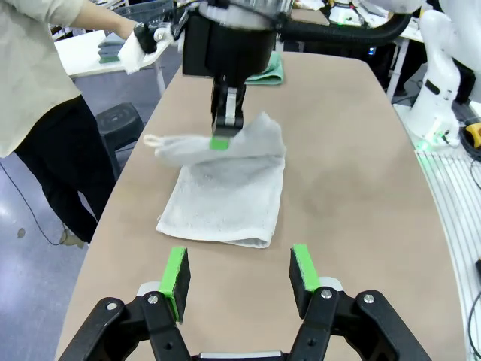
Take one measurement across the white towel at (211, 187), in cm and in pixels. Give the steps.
Actual size ≈ 18.9 cm
Edge pixels: (172, 193), (282, 177)
Size in the image = √((282 - 172)² + (193 - 177)²) = 111 px
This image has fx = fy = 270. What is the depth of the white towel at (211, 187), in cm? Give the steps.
Distance = focal length × actual size / size in the image = 270 × 18.9 / 111 = 46.0 cm
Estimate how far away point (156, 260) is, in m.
0.38
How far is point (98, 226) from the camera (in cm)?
41.6
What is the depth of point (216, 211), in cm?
42.7
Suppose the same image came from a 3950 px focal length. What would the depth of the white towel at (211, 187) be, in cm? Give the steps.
Distance = focal length × actual size / size in the image = 3950 × 18.9 / 111 = 672.6 cm
